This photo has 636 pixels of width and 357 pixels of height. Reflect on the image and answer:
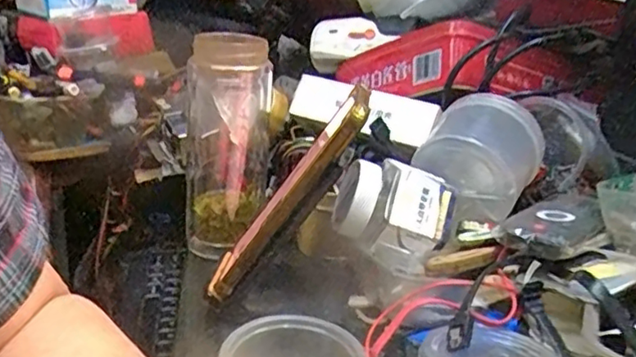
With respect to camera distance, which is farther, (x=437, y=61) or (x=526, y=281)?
(x=437, y=61)

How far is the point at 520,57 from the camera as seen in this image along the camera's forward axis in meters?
0.515

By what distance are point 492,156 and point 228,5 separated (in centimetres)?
64.8

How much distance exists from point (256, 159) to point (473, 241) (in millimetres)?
195

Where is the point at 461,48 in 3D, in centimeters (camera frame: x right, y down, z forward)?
(11.7, -10.6, 51.9)

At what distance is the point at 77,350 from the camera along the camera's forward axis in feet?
1.019

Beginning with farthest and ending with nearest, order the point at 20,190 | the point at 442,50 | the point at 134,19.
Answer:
1. the point at 134,19
2. the point at 442,50
3. the point at 20,190

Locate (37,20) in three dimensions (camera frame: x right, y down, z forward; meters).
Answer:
(-0.371, -0.209, 0.841)

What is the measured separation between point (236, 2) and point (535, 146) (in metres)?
0.627

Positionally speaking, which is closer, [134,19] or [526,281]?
[526,281]

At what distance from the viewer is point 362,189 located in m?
0.435

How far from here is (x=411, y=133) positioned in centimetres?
51.2

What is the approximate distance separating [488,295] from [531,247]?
0.044 metres

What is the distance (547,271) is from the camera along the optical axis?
1.308 ft

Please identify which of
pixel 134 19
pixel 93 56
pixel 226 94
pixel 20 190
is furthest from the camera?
pixel 134 19

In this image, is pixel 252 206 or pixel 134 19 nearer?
pixel 252 206

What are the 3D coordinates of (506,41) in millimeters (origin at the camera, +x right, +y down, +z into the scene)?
(148, -108, 499)

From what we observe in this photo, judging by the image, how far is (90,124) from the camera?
0.788 meters

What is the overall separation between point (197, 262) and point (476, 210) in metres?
0.234

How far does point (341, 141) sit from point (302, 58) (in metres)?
0.339

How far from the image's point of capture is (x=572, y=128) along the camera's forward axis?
0.520 meters

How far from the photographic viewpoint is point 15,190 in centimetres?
33.5

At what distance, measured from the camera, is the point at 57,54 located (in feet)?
2.748
